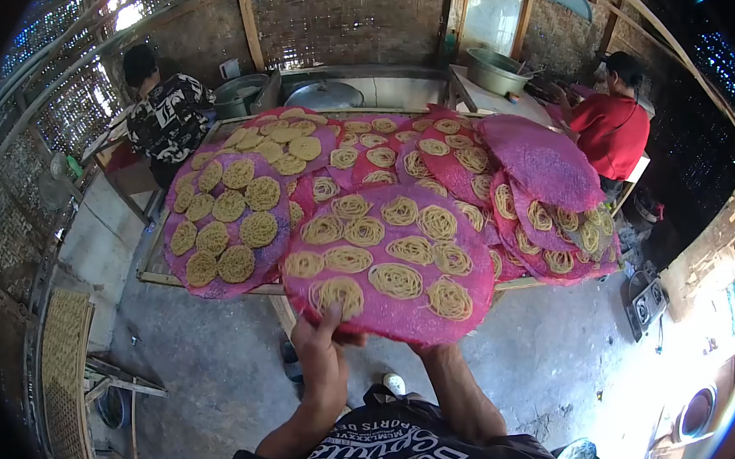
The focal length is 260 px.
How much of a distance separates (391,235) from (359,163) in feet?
0.685

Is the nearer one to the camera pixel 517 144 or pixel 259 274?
pixel 259 274

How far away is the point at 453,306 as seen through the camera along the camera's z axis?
1.124ft

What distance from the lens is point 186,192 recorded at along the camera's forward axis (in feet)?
1.699

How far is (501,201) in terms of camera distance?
1.617 feet

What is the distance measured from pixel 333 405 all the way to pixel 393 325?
0.130 metres

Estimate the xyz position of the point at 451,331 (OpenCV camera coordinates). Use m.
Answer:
(0.109, 0.132, 0.310)

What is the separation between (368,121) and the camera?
0.717 meters

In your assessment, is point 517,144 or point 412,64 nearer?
point 517,144

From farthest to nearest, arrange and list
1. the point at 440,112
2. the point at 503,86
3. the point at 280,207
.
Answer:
the point at 503,86 > the point at 440,112 > the point at 280,207

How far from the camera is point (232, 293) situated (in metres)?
0.416

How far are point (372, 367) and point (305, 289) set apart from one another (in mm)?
1077

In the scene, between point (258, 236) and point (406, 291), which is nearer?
point (406, 291)

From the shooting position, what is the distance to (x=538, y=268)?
1.491 feet

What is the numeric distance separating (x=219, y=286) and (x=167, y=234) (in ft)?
0.740

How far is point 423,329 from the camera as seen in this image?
30.4 cm

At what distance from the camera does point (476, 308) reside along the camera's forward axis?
0.348 metres

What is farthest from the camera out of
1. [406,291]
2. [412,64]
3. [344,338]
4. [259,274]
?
[412,64]

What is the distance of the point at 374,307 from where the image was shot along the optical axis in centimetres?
32.4

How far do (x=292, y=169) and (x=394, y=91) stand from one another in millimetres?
1302

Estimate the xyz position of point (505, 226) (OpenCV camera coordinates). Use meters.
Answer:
(0.286, -0.006, 0.490)

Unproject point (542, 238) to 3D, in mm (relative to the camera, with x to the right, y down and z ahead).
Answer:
(376, 19, 470)

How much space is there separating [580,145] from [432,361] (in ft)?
5.010
